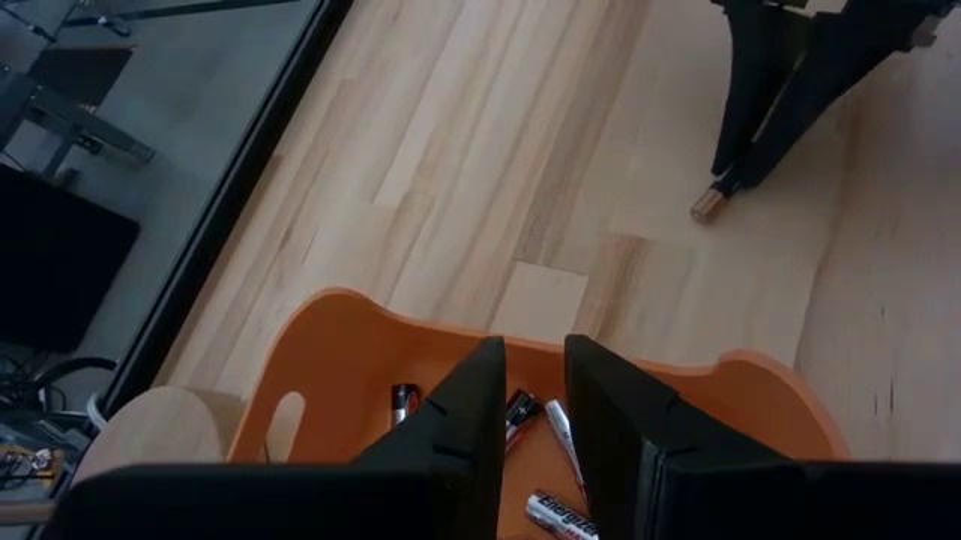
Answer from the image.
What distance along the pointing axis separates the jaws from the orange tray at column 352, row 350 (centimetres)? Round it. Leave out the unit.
10
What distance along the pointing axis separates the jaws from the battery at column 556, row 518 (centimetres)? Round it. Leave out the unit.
5
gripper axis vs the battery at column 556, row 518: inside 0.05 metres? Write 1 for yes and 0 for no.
0
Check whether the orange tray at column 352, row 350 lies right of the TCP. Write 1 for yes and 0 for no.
0
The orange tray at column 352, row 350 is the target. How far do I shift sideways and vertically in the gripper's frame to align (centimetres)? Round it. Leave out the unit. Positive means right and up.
(-7, -6)
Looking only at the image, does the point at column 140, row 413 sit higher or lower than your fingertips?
lower
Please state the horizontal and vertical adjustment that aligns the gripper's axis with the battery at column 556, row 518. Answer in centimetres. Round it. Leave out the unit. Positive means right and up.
(2, -10)
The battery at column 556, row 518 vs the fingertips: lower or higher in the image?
lower
